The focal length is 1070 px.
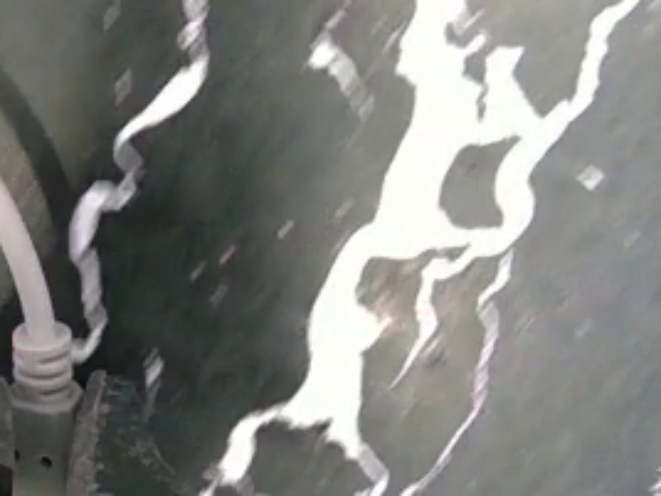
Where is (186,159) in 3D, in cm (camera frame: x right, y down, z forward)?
(-2.0, -1.2, 14.3)

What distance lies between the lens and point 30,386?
0.131 metres

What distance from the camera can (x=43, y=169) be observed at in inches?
5.58

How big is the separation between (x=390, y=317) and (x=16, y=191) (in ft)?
0.180

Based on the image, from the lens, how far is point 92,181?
143mm

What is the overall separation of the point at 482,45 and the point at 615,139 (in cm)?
2.1

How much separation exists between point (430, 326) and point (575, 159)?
29mm

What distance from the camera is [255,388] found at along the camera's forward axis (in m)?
0.155

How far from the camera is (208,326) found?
0.151 m

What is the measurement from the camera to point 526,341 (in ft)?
0.510

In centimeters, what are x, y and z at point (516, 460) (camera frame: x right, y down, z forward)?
(2.6, 3.1, 16.2)

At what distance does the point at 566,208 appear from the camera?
0.150 m

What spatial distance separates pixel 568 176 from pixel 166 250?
2.11 inches

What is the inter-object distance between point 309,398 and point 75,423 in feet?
0.143

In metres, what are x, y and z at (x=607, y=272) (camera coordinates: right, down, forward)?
(0.036, 0.003, 0.153)

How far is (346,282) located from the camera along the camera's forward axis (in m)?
0.151

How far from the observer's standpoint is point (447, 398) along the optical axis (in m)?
0.158
